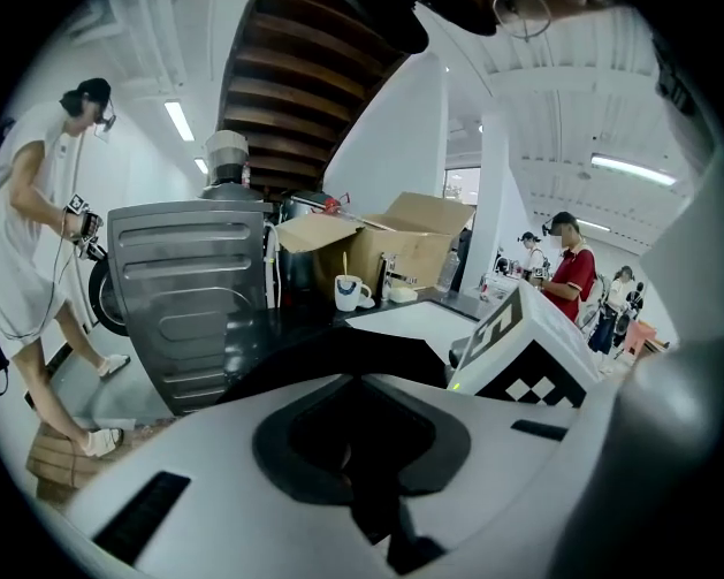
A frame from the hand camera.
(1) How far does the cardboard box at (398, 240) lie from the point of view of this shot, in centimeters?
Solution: 62.6 cm.
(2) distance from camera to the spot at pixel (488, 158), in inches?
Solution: 51.0 in.
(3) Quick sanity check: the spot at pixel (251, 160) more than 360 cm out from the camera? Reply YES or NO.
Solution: NO.
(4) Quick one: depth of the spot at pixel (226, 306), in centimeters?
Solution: 48.2 cm.
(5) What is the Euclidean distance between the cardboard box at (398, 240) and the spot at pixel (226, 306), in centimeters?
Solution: 64.4 cm.
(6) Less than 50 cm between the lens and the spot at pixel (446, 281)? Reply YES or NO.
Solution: NO.
